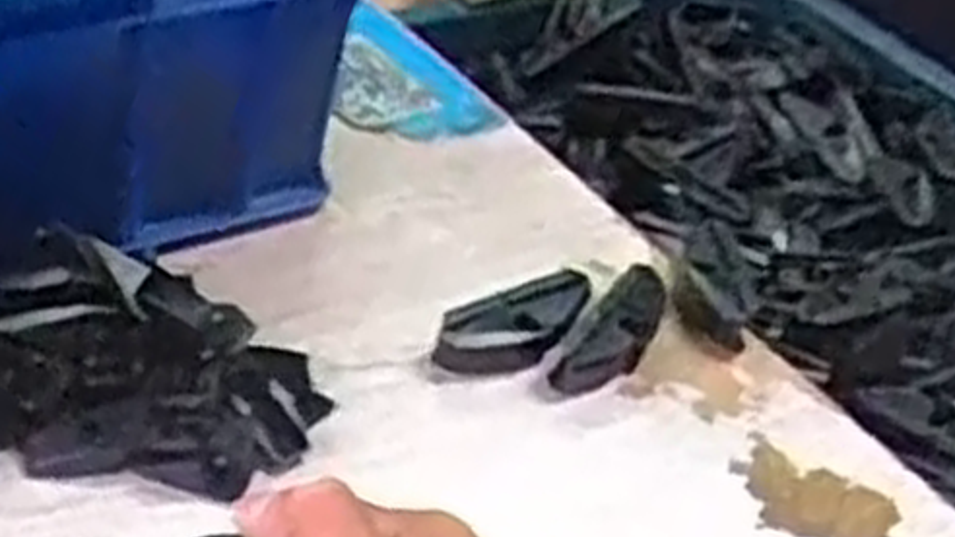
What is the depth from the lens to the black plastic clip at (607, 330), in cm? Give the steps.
Opposite edges: (656, 268), (565, 396)
Real span parallel to the image plane ≈ 5.9 cm
Apparent span = √((656 − 565)² + (396 − 268)²) = 157 px
Focal length ≈ 1550 px
Distance from the camera = focal length × real span ÷ apparent span = 1550 × 5.9 ÷ 157 = 58.2 cm
